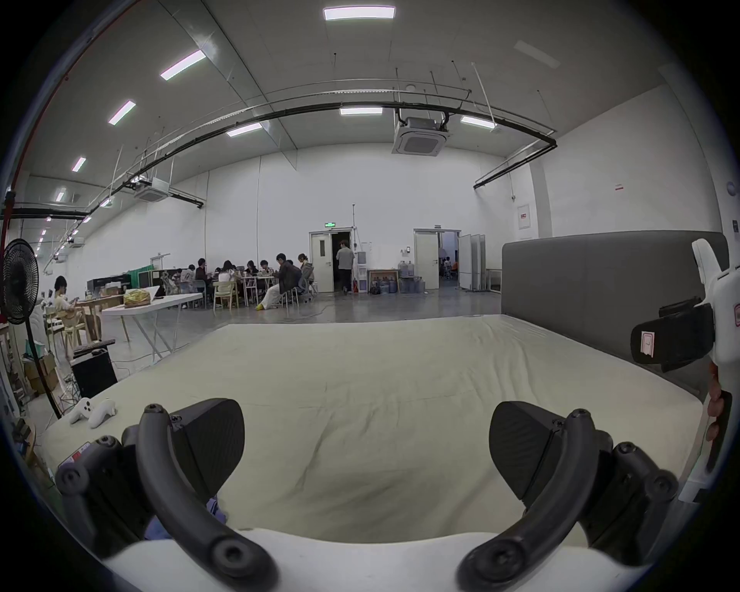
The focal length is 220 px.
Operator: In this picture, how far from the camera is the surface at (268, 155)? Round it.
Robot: The surface at (268, 155) sits about 649 cm away.
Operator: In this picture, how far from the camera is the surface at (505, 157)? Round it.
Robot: The surface at (505, 157) sits about 675 cm away.
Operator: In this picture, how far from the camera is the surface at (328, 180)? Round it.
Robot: The surface at (328, 180) sits about 682 cm away.
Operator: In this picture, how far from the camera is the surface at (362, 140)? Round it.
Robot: The surface at (362, 140) sits about 640 cm away.
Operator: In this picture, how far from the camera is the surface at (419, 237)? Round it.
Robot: The surface at (419, 237) sits about 730 cm away.
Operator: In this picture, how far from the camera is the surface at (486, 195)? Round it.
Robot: The surface at (486, 195) sits about 713 cm away.
